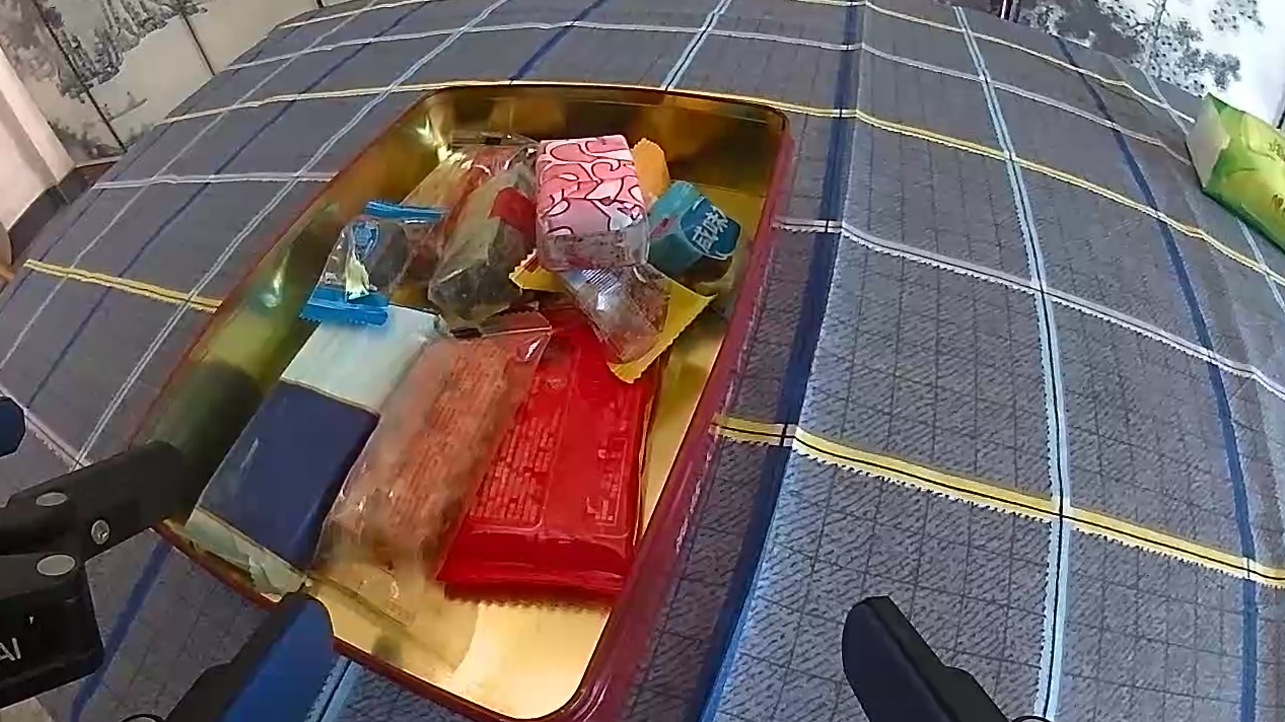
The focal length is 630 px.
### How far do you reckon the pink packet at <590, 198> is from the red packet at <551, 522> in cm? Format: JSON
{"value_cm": 9.5}

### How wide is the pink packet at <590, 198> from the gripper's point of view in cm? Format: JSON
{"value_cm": 3.1}

